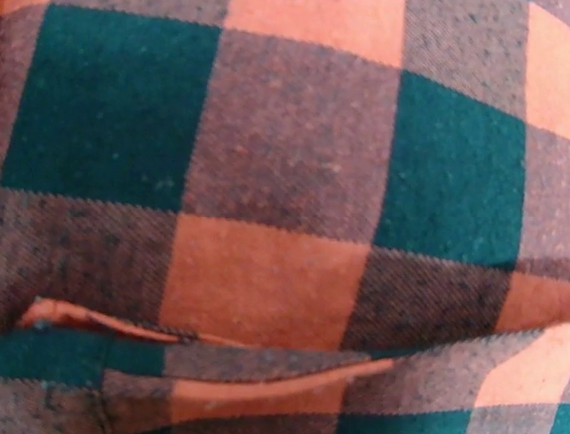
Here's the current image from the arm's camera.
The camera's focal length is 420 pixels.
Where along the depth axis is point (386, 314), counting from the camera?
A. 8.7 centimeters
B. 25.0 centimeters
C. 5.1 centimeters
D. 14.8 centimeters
A.
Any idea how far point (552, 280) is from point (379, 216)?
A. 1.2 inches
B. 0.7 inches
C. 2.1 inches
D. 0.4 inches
C.
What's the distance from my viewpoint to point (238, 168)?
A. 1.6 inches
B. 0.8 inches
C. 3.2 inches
C.
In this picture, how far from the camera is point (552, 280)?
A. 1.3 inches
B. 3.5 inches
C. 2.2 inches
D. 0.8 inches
B.
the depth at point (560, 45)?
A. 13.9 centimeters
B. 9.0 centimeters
B.
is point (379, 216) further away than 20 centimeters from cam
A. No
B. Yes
A.
